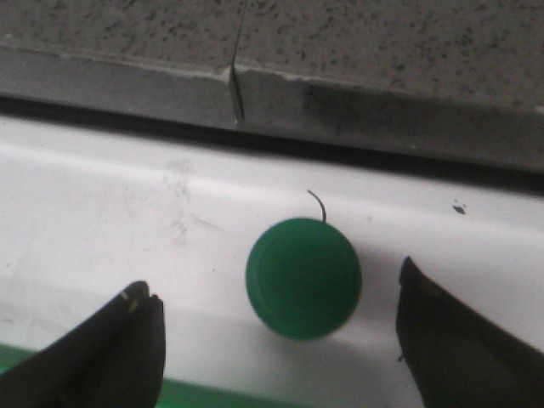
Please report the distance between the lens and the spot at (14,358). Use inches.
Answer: 7.7
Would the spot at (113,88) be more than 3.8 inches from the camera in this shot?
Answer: yep
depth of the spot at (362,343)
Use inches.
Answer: 7.7
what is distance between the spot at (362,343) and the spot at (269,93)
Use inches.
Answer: 4.9
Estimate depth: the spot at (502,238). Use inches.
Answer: 8.4
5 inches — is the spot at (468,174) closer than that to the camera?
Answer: nope
